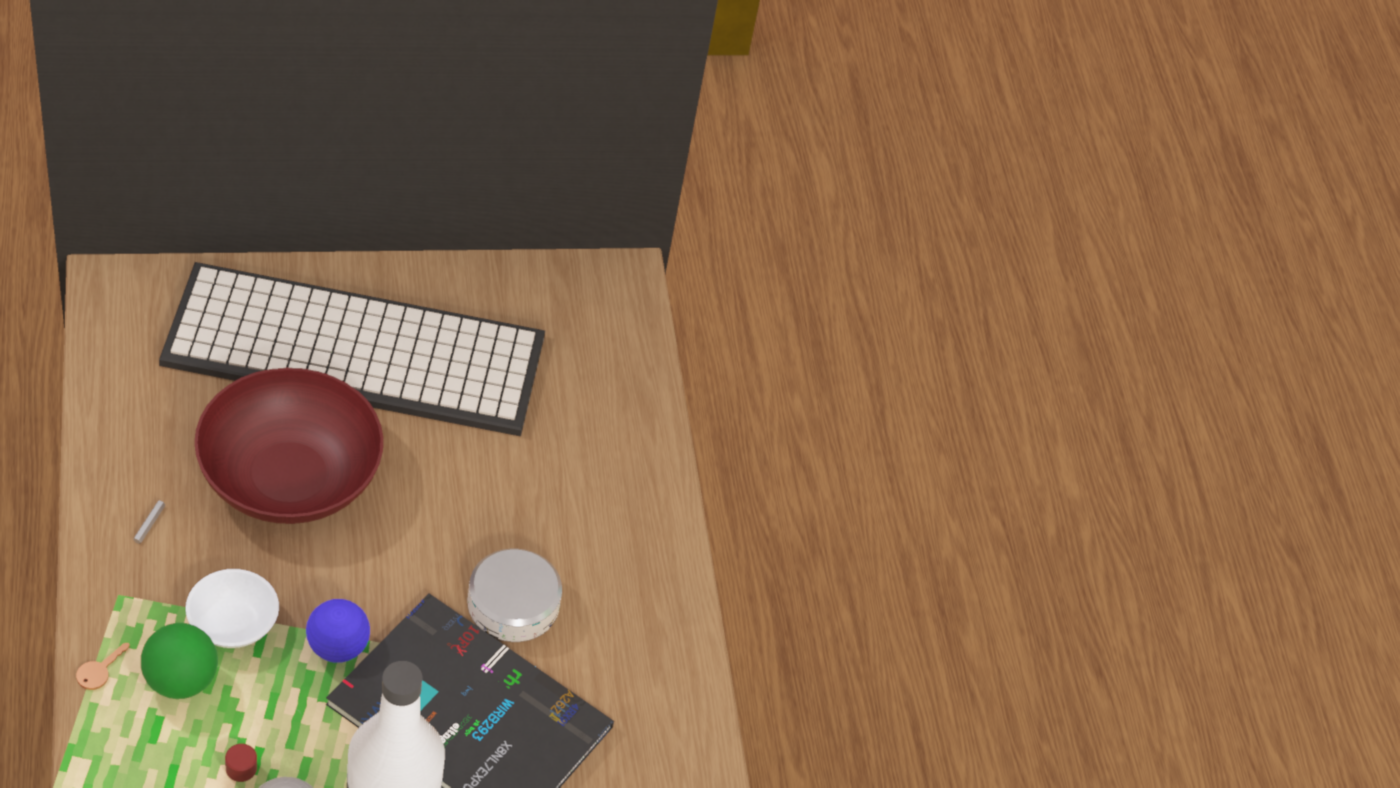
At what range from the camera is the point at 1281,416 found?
348.4cm

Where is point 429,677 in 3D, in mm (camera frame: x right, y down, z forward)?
(-242, 254, 2178)

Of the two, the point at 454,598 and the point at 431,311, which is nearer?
the point at 454,598

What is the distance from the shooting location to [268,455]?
7.592 ft

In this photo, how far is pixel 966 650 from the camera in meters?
3.161

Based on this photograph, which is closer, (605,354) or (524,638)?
(524,638)

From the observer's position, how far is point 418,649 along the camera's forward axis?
7.198 ft

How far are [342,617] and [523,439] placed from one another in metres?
0.304

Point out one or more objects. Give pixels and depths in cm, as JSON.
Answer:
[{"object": "can", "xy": [514, 595], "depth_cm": 221.7}, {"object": "book", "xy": [479, 703], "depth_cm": 216.8}]

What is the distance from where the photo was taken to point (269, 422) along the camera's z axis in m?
2.329

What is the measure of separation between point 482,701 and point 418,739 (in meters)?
0.280

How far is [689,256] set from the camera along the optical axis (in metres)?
3.519

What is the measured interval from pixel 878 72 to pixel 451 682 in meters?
1.872

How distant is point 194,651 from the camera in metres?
2.103

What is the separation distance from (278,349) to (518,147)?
12.12 inches

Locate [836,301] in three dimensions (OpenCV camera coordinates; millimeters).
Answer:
(197, -133, 3504)

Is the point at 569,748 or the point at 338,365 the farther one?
the point at 338,365

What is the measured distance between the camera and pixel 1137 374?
11.471ft
